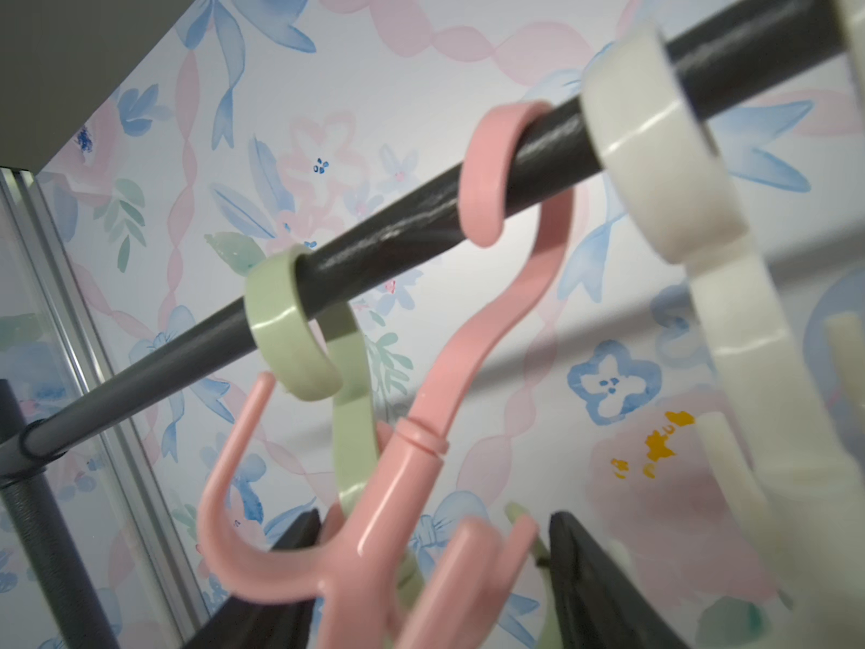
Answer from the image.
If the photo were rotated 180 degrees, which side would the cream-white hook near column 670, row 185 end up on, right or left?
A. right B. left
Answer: B. left
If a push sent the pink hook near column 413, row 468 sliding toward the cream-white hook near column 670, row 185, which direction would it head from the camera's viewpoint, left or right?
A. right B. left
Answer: A. right
